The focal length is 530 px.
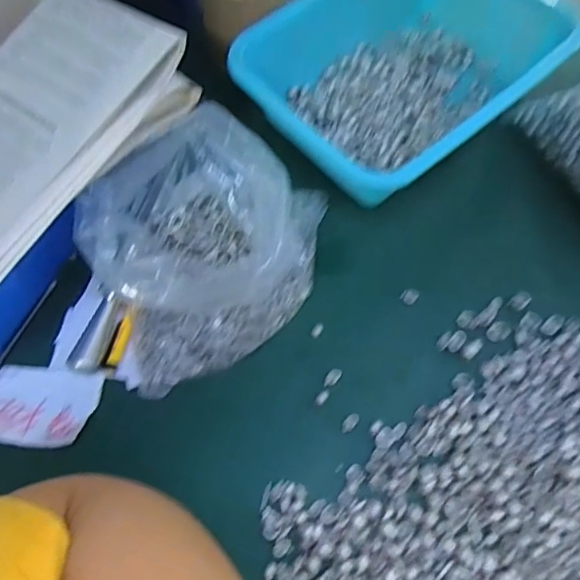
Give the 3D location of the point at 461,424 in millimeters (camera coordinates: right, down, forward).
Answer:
(120, 94, 362)

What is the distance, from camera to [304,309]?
0.404 meters

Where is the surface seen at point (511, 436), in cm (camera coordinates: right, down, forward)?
(15.3, 10.1, 35.6)

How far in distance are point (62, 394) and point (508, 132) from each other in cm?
42.9

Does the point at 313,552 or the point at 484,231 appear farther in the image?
the point at 484,231

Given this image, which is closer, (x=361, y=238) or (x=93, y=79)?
(x=93, y=79)

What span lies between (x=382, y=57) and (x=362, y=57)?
20 mm

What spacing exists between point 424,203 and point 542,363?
164 millimetres

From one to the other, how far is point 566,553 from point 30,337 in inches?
15.89

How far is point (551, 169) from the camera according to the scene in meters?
0.448

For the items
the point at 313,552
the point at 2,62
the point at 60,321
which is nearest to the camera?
the point at 313,552

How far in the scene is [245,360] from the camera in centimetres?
39.4

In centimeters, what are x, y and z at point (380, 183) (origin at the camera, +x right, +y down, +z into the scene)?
(7.7, -8.9, 44.0)

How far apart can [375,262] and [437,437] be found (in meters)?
0.145

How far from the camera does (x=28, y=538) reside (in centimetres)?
18.5

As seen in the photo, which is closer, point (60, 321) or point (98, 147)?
point (98, 147)

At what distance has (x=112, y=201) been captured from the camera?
0.389 m

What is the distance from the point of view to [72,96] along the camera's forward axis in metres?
0.347

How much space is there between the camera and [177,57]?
1.165 feet

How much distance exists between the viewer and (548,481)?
1.110ft

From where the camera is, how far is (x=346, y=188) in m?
0.448

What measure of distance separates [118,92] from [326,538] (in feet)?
1.030

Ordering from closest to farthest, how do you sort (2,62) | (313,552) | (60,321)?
(313,552), (2,62), (60,321)
